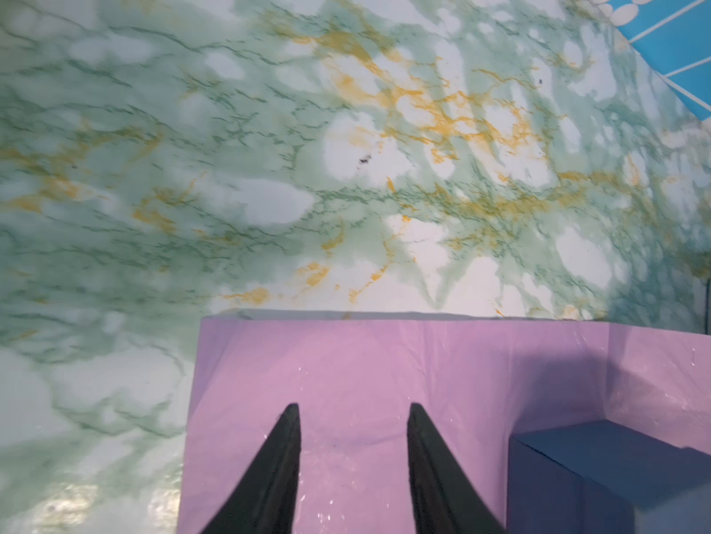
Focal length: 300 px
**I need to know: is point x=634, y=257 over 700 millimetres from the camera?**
No

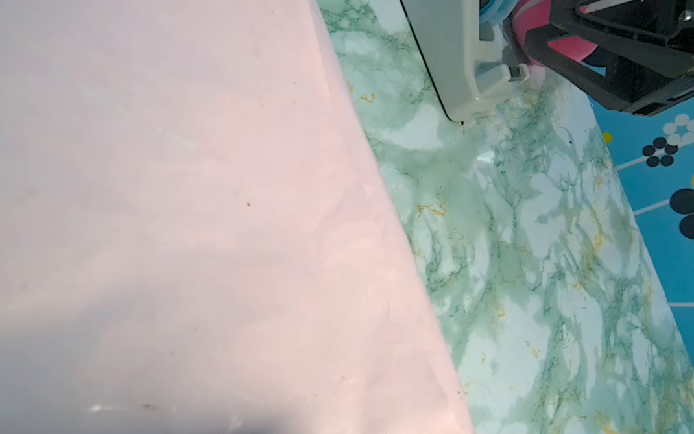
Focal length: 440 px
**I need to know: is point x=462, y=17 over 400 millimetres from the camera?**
No

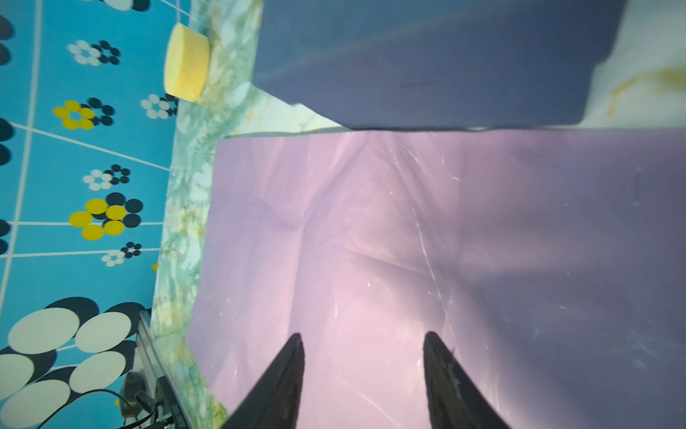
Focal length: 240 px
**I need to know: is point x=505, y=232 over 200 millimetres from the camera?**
No

